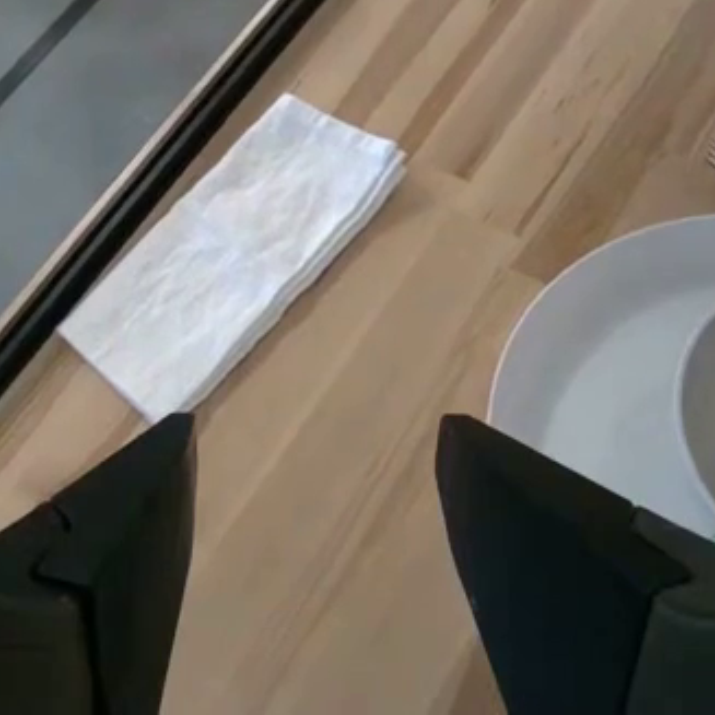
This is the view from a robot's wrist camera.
From where the picture was taken, the plate at <608, 322> is about 39.8 cm away.
The real-world length of the white napkin comes to approximately 23.4 cm.
The depth of the white napkin is 46.3 cm.
A straight line from the plate at <608, 322> to the white napkin at <191, 298> would be 25.1 cm long.
